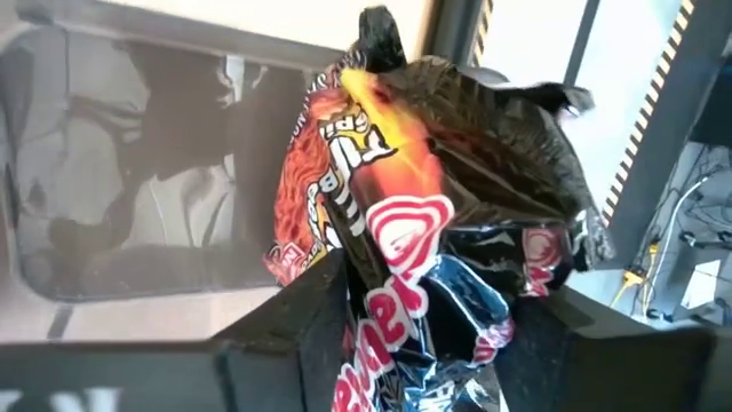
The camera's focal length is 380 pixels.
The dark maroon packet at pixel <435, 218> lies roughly 3 cm from the fingertips.
